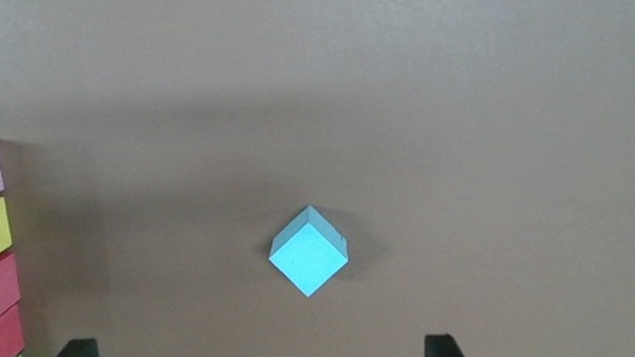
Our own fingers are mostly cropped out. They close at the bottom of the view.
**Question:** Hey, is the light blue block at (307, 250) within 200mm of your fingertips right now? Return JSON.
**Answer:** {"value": false}

